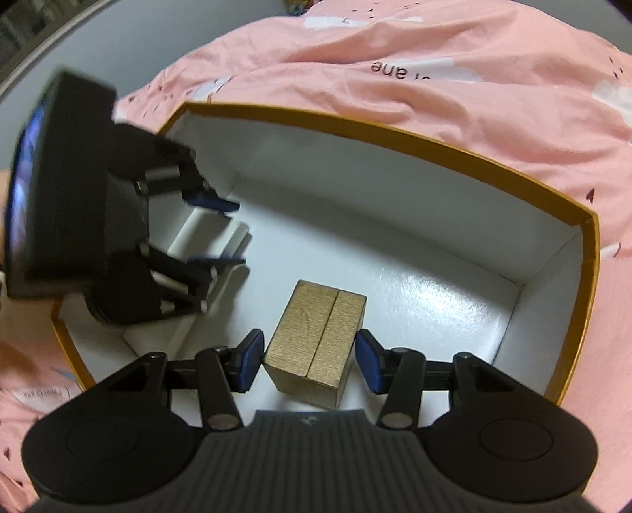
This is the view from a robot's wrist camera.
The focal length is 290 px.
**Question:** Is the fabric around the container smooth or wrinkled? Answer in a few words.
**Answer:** It is wrinkled.

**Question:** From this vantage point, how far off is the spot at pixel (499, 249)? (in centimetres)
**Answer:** The range from the camera to the spot at pixel (499, 249) is 16.6 centimetres.

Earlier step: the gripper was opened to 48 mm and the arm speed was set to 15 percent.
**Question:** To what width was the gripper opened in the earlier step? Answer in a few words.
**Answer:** 48 mm

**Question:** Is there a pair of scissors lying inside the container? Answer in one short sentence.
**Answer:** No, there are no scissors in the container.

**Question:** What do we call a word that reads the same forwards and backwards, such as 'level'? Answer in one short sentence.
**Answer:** It is called a palindrome.

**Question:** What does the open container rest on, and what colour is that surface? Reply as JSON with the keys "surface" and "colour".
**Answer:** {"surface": "fabric", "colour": "pink"}

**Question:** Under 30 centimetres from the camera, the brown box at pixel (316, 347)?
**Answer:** yes

